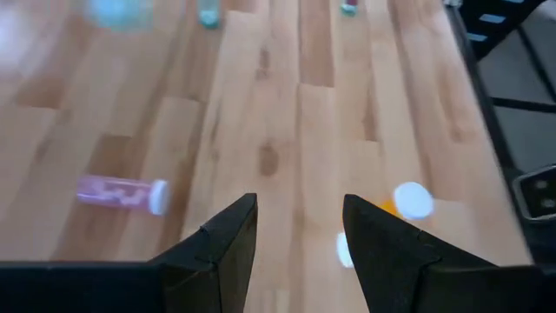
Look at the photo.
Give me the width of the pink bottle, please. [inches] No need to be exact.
1 in.
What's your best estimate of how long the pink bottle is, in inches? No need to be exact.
3 in.
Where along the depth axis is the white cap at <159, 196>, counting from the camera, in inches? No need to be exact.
8 in.
